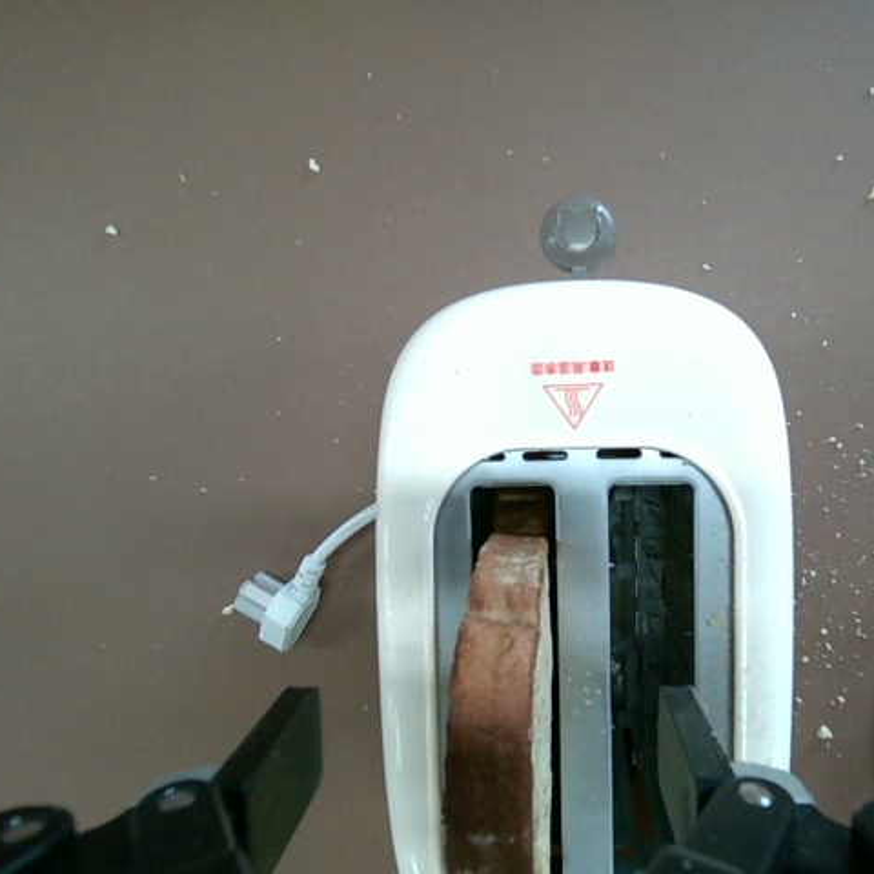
Operator: Is the closest approach of the TCP's axis to the white toaster located at [581, 567] within 49 millimetres?
1) Yes 2) No
Robot: 1
Operator: Does the TCP fall short of the white toaster located at [581, 567] after 100 millimetres along its heading?
1) No 2) Yes
Robot: 1
